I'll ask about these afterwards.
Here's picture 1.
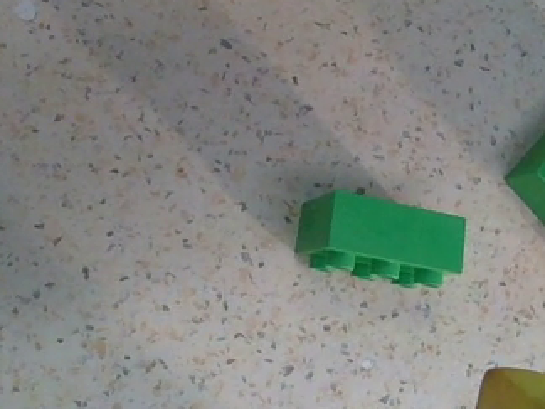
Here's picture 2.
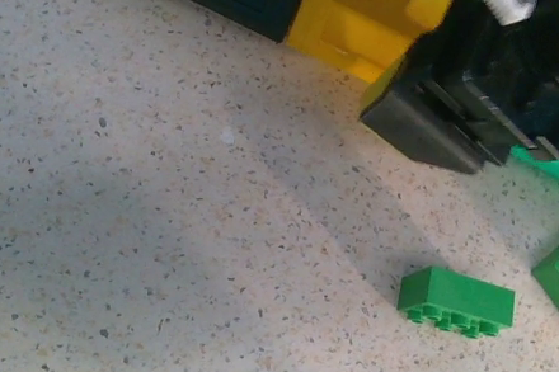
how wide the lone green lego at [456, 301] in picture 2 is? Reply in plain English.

Close to 29 millimetres.

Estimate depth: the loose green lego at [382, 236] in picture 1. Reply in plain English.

About 211 millimetres from the camera.

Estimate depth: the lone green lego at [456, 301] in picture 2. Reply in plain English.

239 millimetres.

